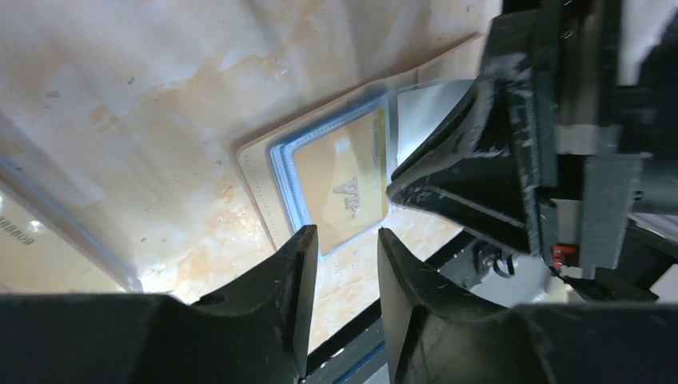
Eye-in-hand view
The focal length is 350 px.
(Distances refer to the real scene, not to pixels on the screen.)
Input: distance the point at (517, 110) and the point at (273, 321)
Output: ~8.2 centimetres
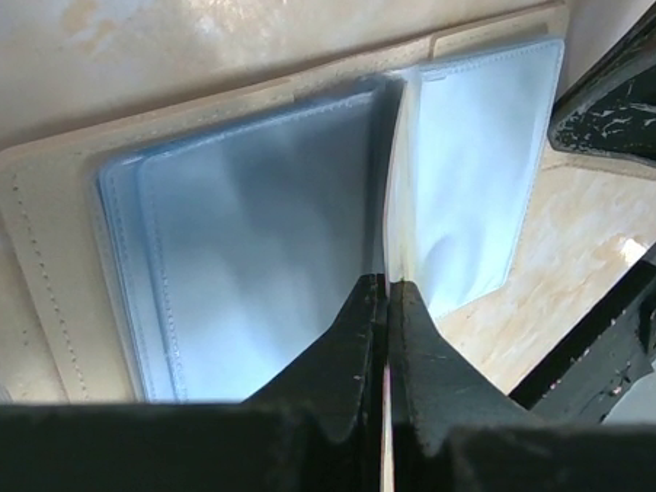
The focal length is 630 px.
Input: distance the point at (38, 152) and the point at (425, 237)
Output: ~11.4 centimetres
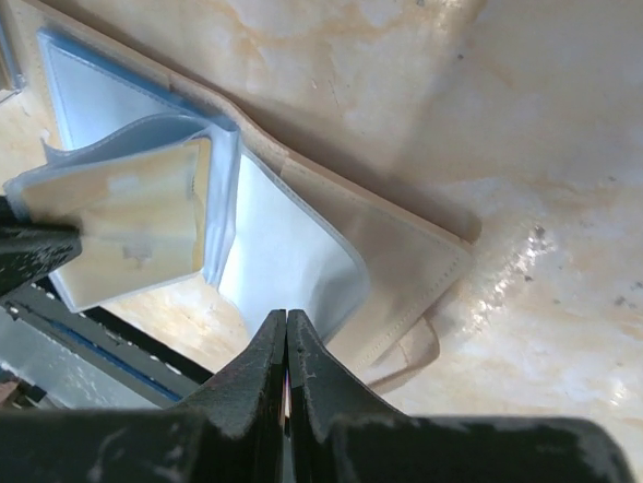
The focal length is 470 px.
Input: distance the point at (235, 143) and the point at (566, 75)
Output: ~9.1 centimetres
